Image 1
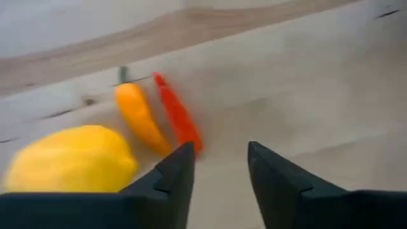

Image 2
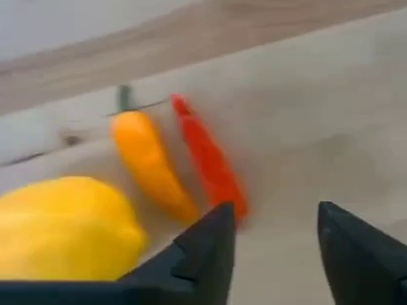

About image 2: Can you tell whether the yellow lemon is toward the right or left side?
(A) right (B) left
B
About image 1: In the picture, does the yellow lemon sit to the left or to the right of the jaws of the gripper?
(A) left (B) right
A
